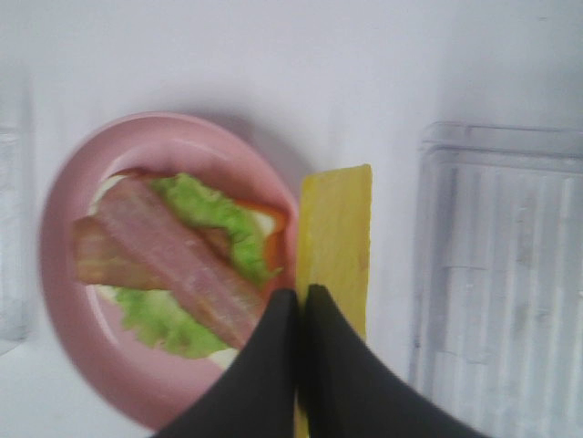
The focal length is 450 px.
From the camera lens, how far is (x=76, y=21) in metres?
0.323

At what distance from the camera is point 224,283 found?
264 millimetres

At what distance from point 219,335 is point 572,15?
0.256 metres

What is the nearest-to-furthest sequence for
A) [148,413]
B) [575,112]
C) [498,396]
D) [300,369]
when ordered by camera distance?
[300,369] < [575,112] < [498,396] < [148,413]

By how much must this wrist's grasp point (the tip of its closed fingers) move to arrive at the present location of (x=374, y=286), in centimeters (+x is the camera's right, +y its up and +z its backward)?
(5.0, -1.9, -15.3)

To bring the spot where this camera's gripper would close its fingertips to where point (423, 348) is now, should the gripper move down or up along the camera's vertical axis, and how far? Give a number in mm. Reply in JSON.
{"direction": "down", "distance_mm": 53}

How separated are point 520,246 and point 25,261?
0.351 meters

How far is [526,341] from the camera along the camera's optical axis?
0.249m

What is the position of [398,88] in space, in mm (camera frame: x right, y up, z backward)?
(61, 64, -260)

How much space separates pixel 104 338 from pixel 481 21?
12.41 inches

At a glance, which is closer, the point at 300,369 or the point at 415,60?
the point at 300,369

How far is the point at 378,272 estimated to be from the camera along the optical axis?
0.272m

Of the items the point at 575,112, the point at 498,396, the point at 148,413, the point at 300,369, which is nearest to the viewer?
the point at 300,369

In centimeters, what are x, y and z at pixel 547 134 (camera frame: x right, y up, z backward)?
(13.3, 3.5, -23.8)

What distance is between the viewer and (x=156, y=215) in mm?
276

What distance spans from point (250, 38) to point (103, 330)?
227mm

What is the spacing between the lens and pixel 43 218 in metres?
0.311

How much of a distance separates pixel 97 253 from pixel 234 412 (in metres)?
0.262

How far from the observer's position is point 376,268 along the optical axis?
27.2 centimetres

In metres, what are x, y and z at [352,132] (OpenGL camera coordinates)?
(0.036, 0.041, -0.269)

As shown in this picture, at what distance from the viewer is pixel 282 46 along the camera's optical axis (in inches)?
10.94

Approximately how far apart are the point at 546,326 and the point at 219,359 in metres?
0.187

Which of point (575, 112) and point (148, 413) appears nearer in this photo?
point (575, 112)

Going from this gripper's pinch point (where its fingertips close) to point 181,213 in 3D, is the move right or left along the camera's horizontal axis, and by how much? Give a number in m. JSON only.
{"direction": "left", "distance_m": 0.067}

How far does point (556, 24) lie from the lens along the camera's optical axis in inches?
9.19

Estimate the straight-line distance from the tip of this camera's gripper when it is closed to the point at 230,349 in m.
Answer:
0.174
